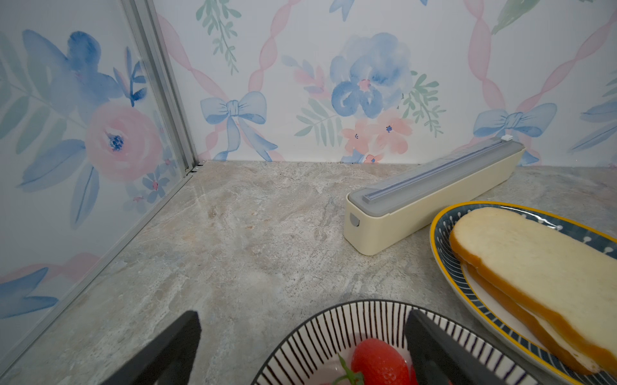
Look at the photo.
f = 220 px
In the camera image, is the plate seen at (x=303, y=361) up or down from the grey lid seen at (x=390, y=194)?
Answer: Down.
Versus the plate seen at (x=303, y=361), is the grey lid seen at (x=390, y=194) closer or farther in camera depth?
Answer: Farther.
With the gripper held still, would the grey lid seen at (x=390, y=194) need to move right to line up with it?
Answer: No.
